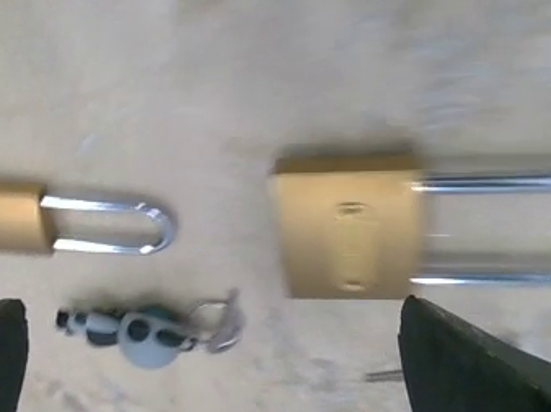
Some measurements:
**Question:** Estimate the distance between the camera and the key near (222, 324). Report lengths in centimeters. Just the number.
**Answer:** 27.1

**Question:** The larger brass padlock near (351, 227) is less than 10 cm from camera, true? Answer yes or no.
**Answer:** no

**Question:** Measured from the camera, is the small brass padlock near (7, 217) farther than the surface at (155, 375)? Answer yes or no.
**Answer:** no

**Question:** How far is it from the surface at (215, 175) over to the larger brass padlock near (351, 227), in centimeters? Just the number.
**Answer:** 4.9

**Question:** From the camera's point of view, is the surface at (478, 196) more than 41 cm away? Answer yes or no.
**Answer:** no

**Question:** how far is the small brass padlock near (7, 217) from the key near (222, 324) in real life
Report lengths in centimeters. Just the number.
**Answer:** 9.8

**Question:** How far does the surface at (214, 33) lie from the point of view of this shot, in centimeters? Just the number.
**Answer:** 18.8

